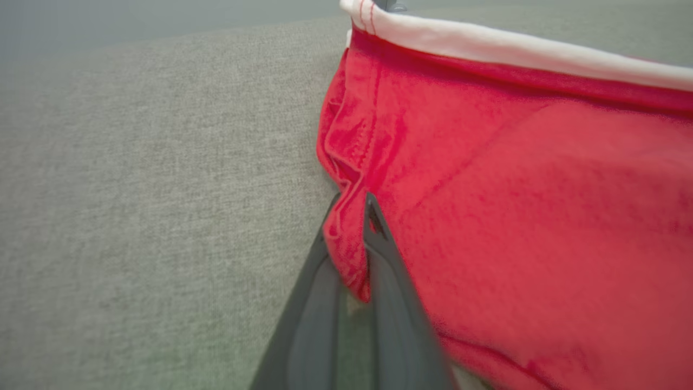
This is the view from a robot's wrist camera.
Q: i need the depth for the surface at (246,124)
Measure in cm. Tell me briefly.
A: Its depth is about 12.2 cm.
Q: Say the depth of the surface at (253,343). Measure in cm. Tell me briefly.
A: Approximately 7.7 cm.
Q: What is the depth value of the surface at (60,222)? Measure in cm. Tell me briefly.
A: It's 9.6 cm away.
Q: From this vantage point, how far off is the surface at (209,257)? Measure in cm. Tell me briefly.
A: 9.0 cm or so.
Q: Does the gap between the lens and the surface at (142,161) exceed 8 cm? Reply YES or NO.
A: YES
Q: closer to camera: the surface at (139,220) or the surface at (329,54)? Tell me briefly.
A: The surface at (139,220), I think.
